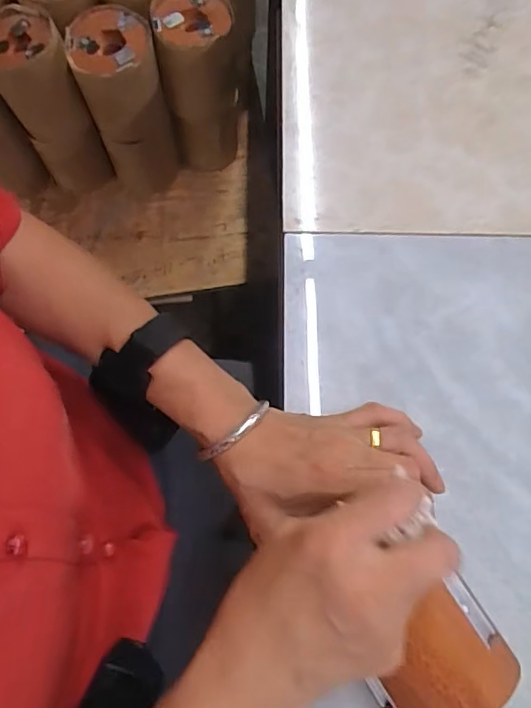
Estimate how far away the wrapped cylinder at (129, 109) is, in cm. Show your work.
Opposite edges: (99, 4), (143, 192)
Real size ≈ 22.5 cm
Size in the image = √((143 - 99)² + (192 - 4)²) = 193 px
Focal length ≈ 540 px
Distance = focal length × real size / size in the image = 540 × 22.5 / 193 = 63.0 cm
